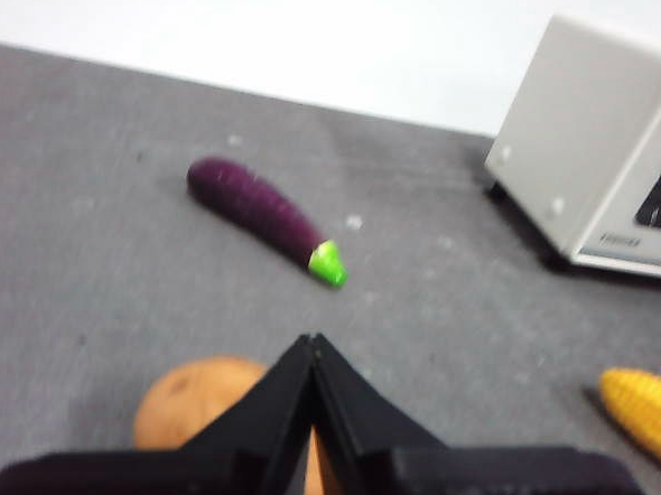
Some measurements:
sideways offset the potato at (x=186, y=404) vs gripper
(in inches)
2.0 to the left
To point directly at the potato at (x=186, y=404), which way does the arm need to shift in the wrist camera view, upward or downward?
down
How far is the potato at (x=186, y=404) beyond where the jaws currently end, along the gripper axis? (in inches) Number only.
2.6
